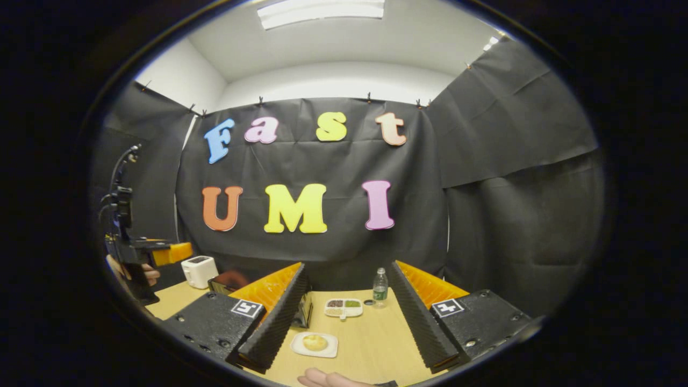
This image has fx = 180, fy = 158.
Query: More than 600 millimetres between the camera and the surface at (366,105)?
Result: Yes.
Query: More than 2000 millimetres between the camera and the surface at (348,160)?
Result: No.
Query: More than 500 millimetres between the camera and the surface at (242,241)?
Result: Yes.
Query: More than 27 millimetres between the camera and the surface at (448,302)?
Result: Yes.
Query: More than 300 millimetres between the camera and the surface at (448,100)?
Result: Yes.
